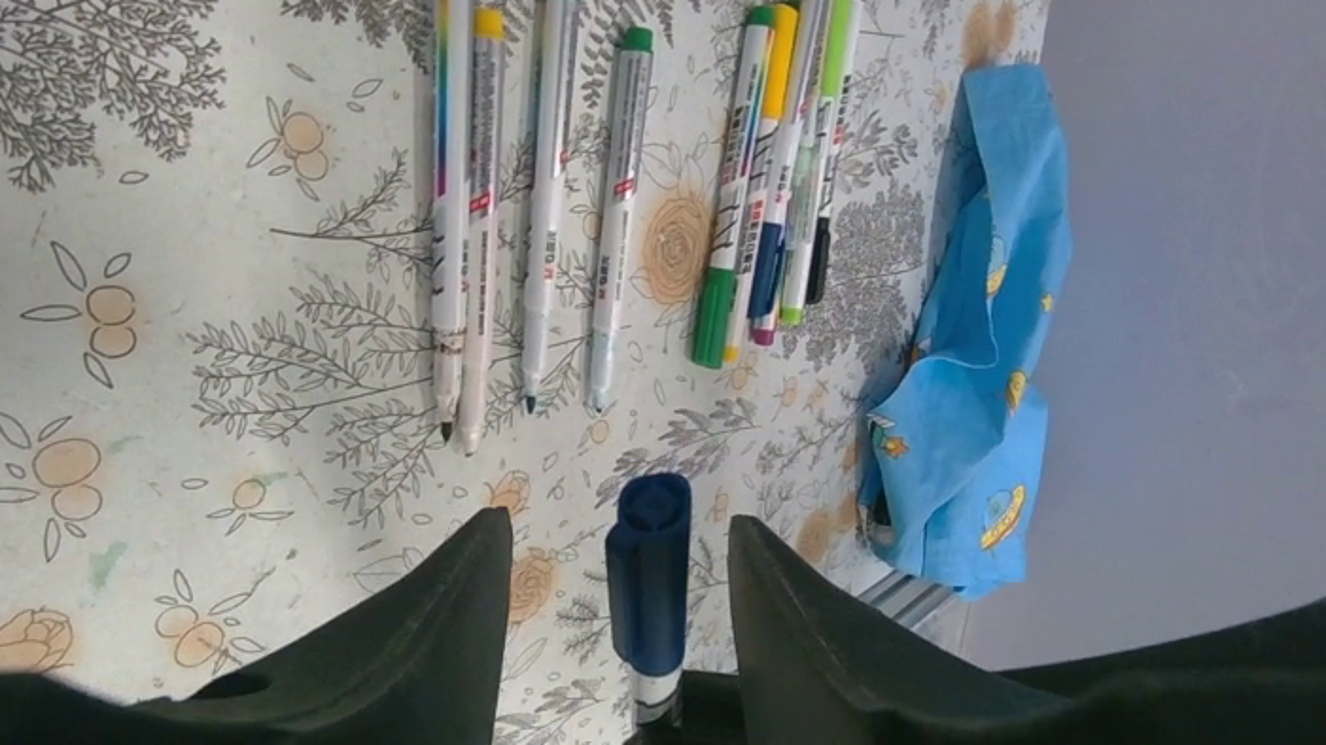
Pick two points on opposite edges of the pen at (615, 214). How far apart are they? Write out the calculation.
Actual span ≈ 12.9 cm
Edge pixels: (591, 408), (639, 28)
Span in the image = √((639 − 591)² + (408 − 28)²) = 383 px
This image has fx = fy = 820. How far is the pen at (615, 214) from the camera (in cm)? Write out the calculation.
Depth = focal length × actual span ÷ span in the image = 820 × 12.9 ÷ 383 = 27.6 cm
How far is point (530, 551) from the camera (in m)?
0.298
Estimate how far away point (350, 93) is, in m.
0.207
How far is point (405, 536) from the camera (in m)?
0.255
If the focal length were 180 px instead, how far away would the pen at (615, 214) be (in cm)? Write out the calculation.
Depth = focal length × actual span ÷ span in the image = 180 × 12.9 ÷ 383 = 6.1 cm
